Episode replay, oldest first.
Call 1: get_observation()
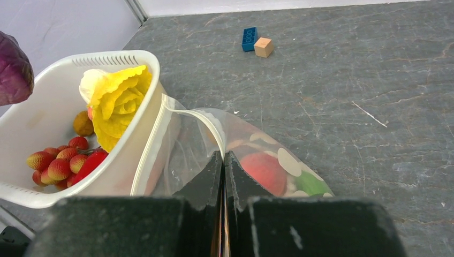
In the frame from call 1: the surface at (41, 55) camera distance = 63.6 centimeters
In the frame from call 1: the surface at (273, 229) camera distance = 3.1 centimeters
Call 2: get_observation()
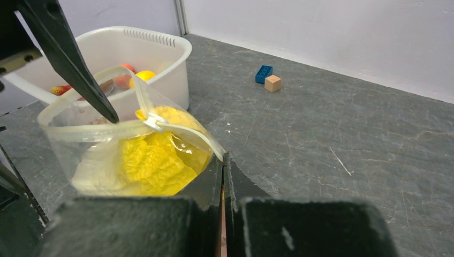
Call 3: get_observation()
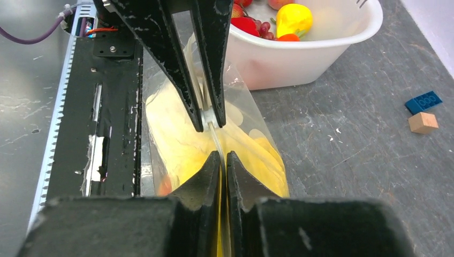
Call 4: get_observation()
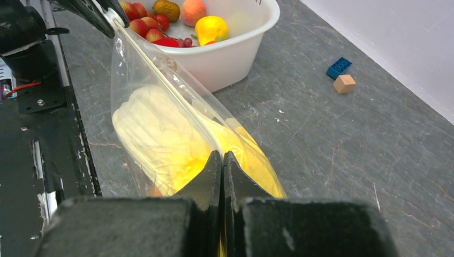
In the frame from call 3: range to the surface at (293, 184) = 37.1 centimeters
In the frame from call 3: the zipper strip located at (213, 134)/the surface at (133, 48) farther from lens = The surface at (133, 48)
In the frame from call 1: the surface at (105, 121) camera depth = 35.5 centimeters
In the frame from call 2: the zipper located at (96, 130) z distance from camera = 17.3 centimeters
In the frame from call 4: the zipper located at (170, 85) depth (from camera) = 18.7 centimeters
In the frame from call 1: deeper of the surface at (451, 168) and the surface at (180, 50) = The surface at (180, 50)
